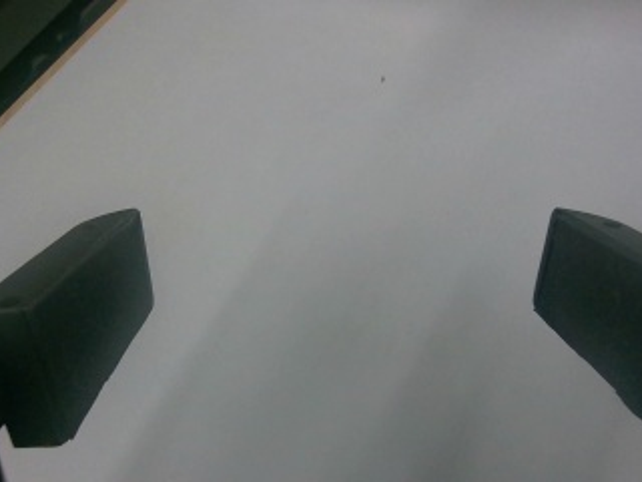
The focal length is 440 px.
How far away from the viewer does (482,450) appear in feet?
0.444

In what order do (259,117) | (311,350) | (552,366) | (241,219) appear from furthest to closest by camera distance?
(259,117), (241,219), (311,350), (552,366)

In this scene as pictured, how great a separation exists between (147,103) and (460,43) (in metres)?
0.198

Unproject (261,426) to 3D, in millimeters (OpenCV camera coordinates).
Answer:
(-22, 68, 158)

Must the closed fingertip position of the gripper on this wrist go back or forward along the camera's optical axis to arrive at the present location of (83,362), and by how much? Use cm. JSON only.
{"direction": "back", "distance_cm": 4.1}

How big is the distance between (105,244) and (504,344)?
0.129 metres

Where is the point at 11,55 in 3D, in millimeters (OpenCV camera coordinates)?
(-1100, -659, 1512)

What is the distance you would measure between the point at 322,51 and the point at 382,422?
0.208m

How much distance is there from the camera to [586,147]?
0.584 feet

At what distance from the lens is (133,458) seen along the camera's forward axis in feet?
0.541

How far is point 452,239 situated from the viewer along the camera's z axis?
0.174 meters

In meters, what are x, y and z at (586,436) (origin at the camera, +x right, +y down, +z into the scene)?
(0.079, 0.058, 0.130)

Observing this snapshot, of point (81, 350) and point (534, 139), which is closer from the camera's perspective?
point (81, 350)

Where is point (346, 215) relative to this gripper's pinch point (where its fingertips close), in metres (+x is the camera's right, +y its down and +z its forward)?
(0.003, -0.013, 0.083)

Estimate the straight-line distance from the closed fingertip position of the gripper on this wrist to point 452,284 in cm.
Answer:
6.9

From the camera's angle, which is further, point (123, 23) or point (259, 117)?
point (123, 23)

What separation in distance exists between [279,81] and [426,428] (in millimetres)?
200

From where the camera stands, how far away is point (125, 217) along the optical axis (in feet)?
0.290

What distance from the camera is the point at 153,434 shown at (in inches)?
6.60

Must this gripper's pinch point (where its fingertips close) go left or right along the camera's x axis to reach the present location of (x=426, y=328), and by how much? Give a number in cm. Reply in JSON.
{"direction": "right", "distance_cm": 3.0}

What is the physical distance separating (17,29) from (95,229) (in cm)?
190.6

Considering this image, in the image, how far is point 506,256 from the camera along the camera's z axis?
0.540 feet

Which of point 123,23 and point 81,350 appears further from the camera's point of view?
point 123,23

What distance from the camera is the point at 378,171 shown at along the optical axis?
0.202 m

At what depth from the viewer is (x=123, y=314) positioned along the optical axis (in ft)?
0.275

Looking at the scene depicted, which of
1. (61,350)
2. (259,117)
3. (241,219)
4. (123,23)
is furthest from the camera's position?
(123,23)
